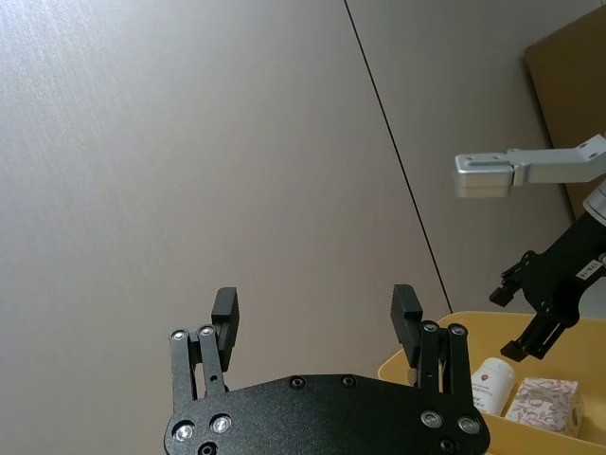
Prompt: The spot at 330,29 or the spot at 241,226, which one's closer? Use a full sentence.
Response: Of the spot at 241,226 and the spot at 330,29, the one in front from the camera's view is the spot at 241,226.

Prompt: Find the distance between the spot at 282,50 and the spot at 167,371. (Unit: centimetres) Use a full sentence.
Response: The distance separating the spot at 282,50 and the spot at 167,371 is roughly 40.6 cm.

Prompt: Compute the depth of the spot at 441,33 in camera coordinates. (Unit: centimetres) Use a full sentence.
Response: In this image, the depth of the spot at 441,33 is roughly 65.1 cm.

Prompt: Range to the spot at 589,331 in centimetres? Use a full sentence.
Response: The picture puts the spot at 589,331 at a depth of 43.7 cm.

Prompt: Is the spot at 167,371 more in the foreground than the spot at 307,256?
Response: Yes

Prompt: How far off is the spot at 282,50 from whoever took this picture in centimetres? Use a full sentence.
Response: In camera coordinates, the spot at 282,50 has a depth of 48.4 cm.

